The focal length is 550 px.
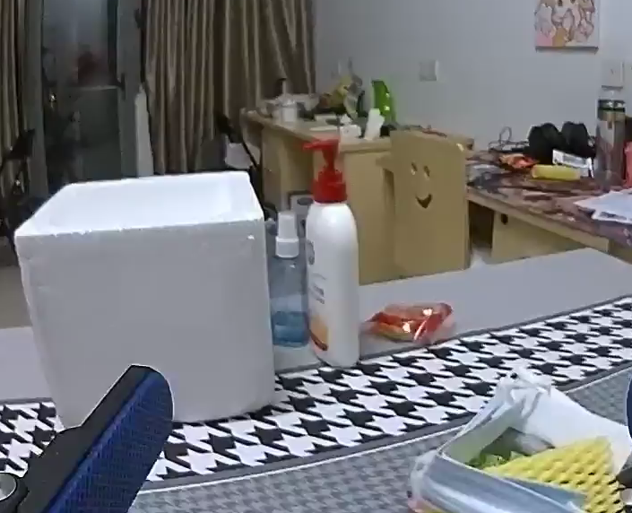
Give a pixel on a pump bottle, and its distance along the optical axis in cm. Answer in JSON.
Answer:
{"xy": [332, 265], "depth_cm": 46.1}

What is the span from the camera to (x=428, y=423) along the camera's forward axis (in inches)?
15.91

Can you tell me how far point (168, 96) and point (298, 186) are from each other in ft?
4.665

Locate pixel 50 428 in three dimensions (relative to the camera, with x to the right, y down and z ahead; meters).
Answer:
(-0.217, 0.140, 0.396)

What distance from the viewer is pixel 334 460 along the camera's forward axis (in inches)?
14.58

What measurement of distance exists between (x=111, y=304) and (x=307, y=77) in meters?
3.772

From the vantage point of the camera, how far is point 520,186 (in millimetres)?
1201

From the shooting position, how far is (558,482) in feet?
0.884

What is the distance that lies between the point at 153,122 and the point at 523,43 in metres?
2.670

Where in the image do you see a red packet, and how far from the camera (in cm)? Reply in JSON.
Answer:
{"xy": [408, 321], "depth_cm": 53.1}

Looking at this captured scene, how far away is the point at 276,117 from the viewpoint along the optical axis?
293.0 cm

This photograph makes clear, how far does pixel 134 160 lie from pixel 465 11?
2.693m

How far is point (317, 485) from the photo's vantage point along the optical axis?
34.4cm

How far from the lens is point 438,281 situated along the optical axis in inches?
26.83

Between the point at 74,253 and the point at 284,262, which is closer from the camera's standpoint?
the point at 74,253

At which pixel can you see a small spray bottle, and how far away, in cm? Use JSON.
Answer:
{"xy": [289, 292], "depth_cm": 52.3}

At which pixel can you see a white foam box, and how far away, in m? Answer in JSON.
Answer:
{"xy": [143, 283], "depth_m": 0.364}

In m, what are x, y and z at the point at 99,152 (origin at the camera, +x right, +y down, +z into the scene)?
(-1.601, -0.718, 3.785)

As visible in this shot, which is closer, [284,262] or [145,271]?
[145,271]

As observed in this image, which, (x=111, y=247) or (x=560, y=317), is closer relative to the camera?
(x=111, y=247)

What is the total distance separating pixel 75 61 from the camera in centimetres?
353.0
